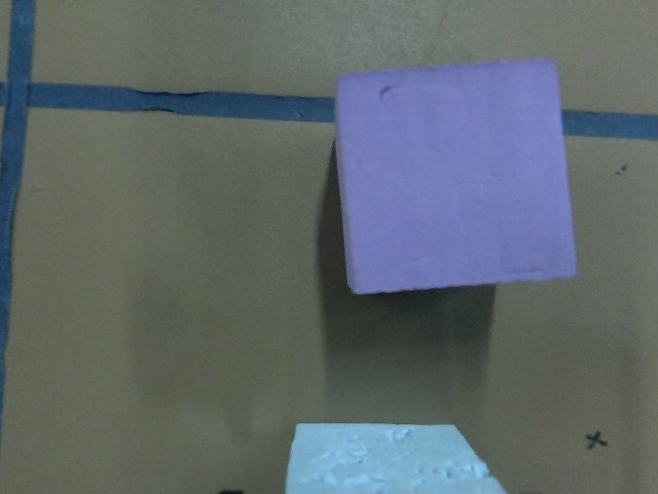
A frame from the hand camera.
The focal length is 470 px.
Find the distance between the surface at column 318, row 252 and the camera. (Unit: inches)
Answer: 7.3 in
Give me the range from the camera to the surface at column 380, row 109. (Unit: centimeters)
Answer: 12.9 cm
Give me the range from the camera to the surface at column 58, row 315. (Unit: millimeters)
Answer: 182 mm
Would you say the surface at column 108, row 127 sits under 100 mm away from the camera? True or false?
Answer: false
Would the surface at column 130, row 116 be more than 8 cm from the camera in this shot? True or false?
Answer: true
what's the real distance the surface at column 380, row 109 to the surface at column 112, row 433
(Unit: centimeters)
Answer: 15.4 cm
